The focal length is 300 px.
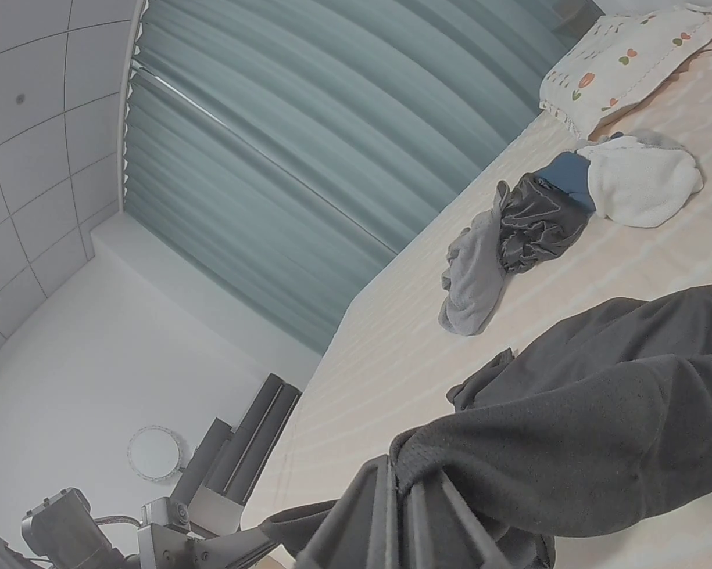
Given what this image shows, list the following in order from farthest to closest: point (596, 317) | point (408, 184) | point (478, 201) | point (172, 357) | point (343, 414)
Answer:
1. point (172, 357)
2. point (408, 184)
3. point (478, 201)
4. point (343, 414)
5. point (596, 317)

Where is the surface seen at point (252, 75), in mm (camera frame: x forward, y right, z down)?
(1578, -645, -1252)

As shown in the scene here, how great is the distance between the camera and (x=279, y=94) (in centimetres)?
161.3

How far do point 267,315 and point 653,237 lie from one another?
3.084m

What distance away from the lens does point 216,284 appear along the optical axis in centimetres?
299.6

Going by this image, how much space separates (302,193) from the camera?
1999mm

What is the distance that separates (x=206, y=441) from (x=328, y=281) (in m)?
1.712

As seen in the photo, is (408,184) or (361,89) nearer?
(361,89)

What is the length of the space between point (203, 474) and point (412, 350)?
95.69 inches

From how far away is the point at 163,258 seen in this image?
9.336 feet

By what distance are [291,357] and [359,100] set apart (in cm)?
239.5

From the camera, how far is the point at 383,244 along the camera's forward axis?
202.1 centimetres

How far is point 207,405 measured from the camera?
2.659m

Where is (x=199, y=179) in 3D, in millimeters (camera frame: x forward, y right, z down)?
(2229, -1260, -840)

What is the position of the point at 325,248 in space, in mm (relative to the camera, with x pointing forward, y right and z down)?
(2230, -225, -263)

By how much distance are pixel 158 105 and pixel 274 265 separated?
1.591 meters

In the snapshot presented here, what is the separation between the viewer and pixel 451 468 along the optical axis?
74 mm

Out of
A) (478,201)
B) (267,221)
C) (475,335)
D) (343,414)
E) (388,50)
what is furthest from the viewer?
(267,221)

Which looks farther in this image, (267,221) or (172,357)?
(172,357)

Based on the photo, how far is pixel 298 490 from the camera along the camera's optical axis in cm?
73.2

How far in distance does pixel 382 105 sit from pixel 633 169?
57.69 inches

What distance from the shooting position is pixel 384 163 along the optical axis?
65.94 inches

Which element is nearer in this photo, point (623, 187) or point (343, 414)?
point (623, 187)
